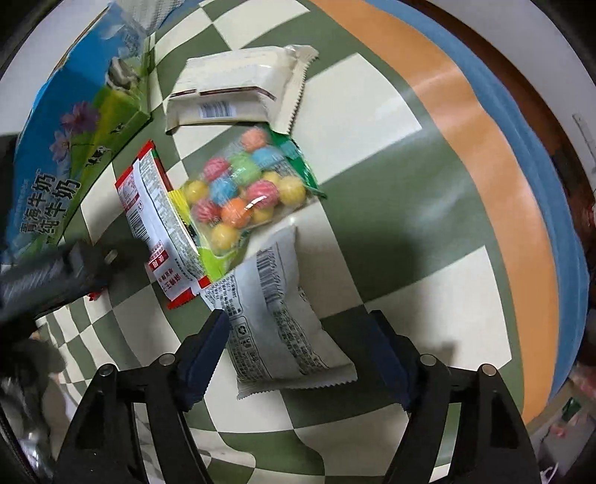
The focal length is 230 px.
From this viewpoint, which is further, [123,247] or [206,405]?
[206,405]

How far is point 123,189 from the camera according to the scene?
16.4 cm

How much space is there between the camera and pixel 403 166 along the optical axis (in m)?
0.111

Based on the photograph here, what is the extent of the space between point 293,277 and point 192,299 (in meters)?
0.086

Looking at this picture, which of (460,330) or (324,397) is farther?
(324,397)

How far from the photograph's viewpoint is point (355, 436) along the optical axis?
12.0 centimetres

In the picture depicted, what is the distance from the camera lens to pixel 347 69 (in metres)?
0.115

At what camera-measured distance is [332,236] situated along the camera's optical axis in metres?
0.126

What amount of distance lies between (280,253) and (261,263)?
0.038 feet

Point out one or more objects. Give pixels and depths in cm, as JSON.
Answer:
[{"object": "red-and-white packet", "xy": [156, 220], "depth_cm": 15.6}, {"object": "white pillow packet", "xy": [277, 319], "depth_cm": 11.7}, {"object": "cream wrapped packet", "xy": [238, 93], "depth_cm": 12.7}]

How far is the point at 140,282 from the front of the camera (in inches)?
6.60

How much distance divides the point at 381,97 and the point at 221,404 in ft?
0.810

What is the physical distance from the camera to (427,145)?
0.106m

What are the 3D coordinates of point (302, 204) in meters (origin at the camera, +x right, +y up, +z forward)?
(0.004, 0.026, 0.130)

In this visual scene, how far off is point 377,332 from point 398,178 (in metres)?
0.081

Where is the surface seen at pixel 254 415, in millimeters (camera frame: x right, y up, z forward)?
(-31, -125, 141)

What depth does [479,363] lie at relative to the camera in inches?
3.85

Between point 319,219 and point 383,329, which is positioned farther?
point 319,219
